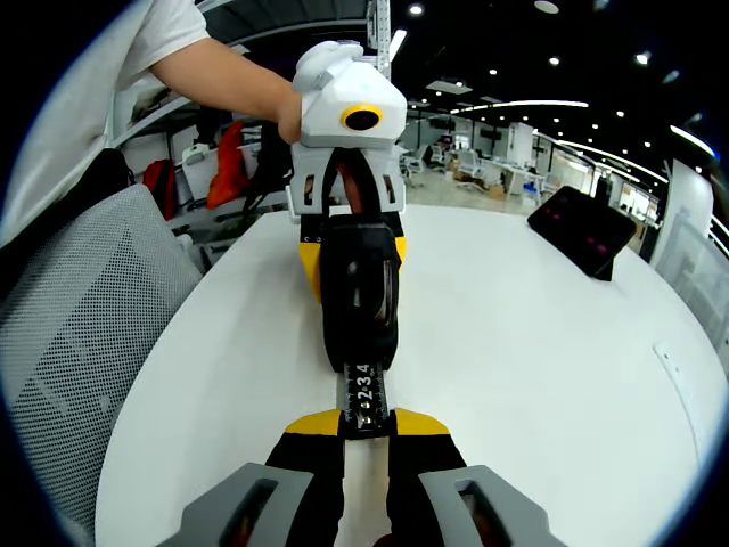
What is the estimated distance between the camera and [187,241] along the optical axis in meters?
1.042

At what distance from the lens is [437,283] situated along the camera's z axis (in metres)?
0.244

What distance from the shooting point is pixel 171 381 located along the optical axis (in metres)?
0.132

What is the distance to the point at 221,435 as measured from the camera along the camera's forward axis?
10.7cm

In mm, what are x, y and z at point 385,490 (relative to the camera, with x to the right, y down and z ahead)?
(9, 103, 91)

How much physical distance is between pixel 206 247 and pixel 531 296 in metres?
1.551

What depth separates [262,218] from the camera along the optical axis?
441 millimetres

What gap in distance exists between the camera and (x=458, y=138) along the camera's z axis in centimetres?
457.8

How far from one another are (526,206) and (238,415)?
4570mm

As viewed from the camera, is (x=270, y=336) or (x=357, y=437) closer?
(x=357, y=437)

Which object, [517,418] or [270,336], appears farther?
[270,336]

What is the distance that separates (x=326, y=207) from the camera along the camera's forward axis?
0.607ft

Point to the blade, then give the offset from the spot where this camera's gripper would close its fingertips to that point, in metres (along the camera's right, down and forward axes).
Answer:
(365, 399), offset (-0.005, -0.003, -0.007)

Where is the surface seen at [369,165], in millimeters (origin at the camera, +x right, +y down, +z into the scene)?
(2, -103, 182)

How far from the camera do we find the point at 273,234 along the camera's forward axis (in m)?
0.362

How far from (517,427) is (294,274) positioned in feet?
0.828

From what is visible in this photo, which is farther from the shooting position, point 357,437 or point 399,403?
point 399,403

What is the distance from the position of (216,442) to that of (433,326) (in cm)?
18.2
